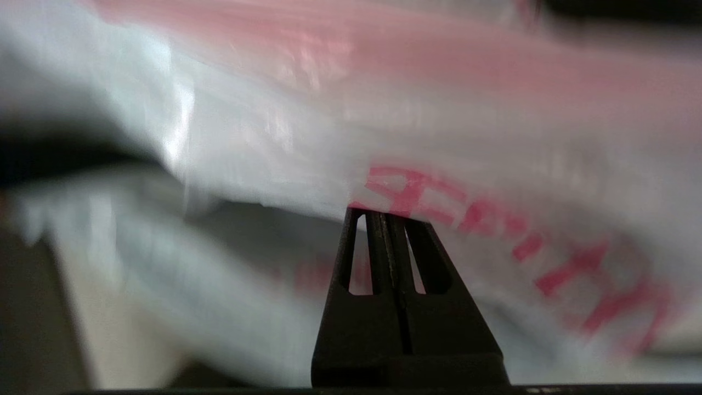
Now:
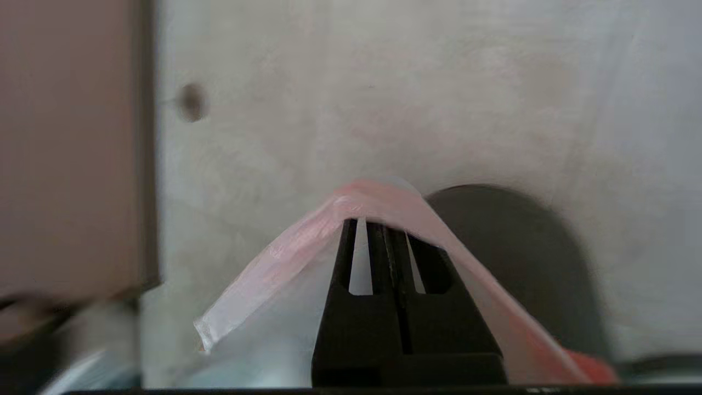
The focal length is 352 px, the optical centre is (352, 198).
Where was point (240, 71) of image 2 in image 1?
out of view
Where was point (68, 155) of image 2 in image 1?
out of view
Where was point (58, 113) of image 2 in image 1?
out of view
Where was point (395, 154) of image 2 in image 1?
out of view
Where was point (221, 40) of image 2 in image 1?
out of view
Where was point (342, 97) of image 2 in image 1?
out of view
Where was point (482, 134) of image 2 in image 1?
out of view
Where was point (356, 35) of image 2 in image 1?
out of view
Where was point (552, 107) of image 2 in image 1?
out of view
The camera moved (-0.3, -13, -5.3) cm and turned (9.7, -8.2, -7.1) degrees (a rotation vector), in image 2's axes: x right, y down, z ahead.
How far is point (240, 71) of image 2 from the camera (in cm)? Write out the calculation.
In image 1: out of view, so can't triangulate
Estimated depth ≈ 48.9 cm
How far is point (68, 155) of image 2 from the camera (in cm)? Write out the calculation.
In image 1: out of view, so can't triangulate
Estimated depth ≈ 50.5 cm
